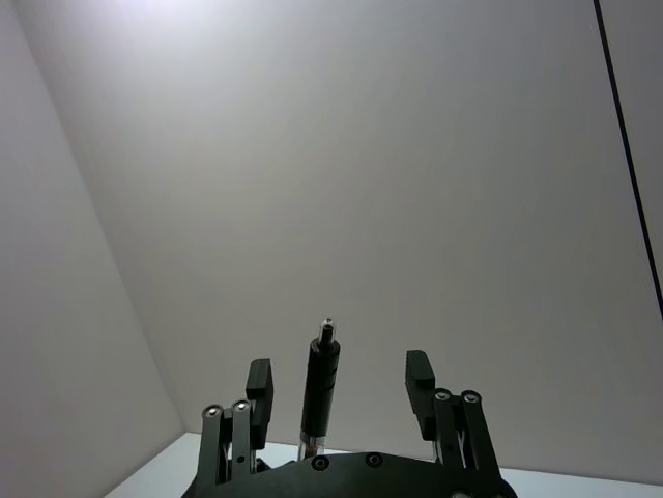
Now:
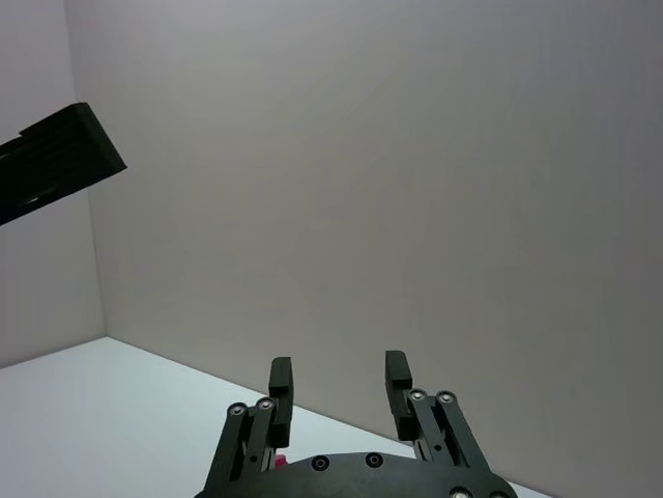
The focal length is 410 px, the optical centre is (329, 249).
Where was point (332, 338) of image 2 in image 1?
[388, 397]
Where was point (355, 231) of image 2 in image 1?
[384, 312]
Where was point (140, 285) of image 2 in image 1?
[206, 386]
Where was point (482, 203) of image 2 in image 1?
[477, 276]
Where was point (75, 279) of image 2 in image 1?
[148, 396]
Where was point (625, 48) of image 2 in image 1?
[544, 157]
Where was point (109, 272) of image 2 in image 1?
[173, 380]
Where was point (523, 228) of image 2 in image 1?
[513, 289]
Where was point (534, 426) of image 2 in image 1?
[567, 431]
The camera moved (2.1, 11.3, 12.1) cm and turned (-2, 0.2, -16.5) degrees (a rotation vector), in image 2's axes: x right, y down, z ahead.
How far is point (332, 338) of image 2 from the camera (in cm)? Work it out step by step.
Same point in image 1: (388, 397)
Lens distortion: small
Corrected for the turn = (388, 397) rotated by (2, -0.2, 16.5) degrees = (344, 391)
Disparity in y = 391 - 338 = 53 px
Pixels from centre = 391 - 249 = 142 px
Depth = (focal length * move down - pixels from centre * move ahead) / disparity = (410 * 11.3 - 142 * 12.1) / 53 = (4633 - 1718.2) / 53 = 2914.8 / 53 = 55.0 cm
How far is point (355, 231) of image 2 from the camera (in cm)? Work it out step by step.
Same point in image 1: (384, 312)
Lens distortion: small
Corrected for the turn = (384, 312) rotated by (2, -0.2, 16.5) degrees = (364, 310)
Disparity in y = 310 - 231 = 79 px
Pixels from centre = 310 - 249 = 61 px
Depth = (focal length * move down - pixels from centre * move ahead) / disparity = (410 * 11.3 - 61 * 12.1) / 79 = (4633 - 738.1) / 79 = 3894.9 / 79 = 49.3 cm
